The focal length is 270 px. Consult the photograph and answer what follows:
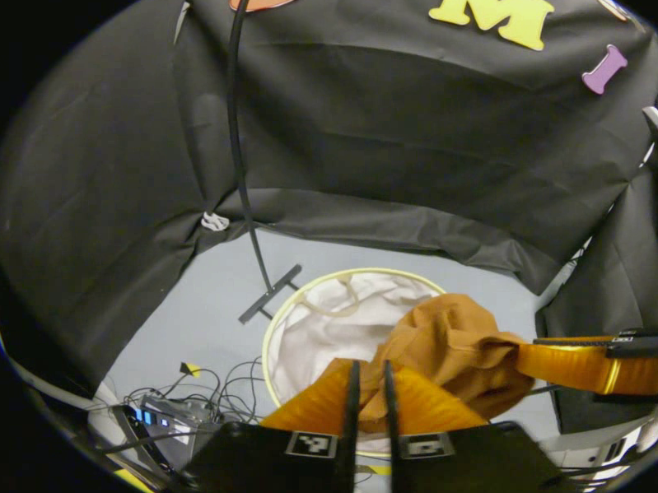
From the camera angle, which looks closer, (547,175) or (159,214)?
(547,175)

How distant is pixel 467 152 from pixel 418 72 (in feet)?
1.011

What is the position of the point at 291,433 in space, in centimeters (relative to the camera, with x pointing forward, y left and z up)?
(7.0, 1.8, -7.2)

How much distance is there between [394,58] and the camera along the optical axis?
1.583 ft

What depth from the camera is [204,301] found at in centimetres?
103.9

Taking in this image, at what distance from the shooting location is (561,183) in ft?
1.914

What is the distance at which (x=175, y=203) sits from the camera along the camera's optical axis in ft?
2.994

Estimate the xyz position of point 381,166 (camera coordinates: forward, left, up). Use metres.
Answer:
(0.795, -0.157, 0.287)

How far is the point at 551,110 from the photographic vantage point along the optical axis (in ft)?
1.431

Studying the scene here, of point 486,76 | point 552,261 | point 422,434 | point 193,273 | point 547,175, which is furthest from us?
point 193,273

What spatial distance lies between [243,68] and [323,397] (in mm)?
864

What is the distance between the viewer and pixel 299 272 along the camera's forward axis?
1116 millimetres

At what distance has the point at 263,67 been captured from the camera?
1.865ft

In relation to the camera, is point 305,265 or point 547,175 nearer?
point 547,175

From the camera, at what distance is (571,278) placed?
0.665 metres

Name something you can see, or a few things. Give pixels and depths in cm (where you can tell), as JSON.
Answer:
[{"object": "thin black stand pole", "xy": [232, 114], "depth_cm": 38.8}, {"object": "round white laundry hamper", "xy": [312, 337]}, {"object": "small box", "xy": [169, 416]}, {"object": "brown garment", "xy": [457, 337]}]

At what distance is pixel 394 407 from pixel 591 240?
1021mm

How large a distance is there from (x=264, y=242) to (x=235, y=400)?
79.5cm
